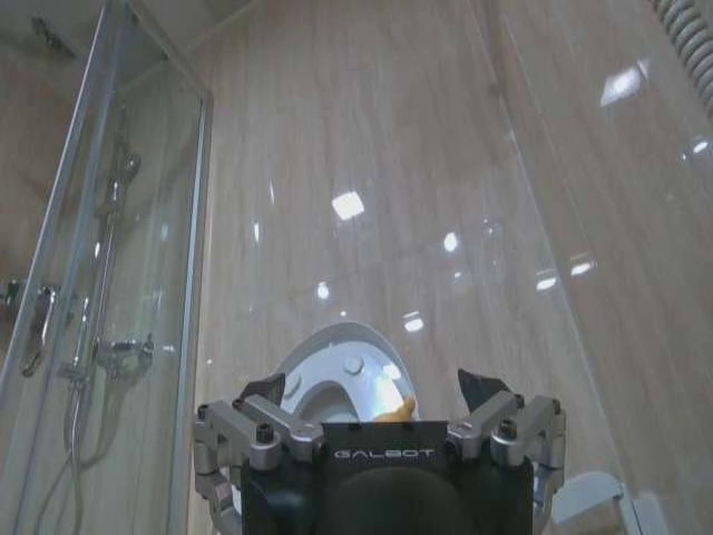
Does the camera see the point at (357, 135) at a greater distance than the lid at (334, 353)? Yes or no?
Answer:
yes
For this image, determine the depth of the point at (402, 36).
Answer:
approximately 126.3 cm
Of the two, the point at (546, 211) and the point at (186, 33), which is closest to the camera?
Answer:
the point at (546, 211)
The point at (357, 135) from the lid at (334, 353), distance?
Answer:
approximately 70.3 cm
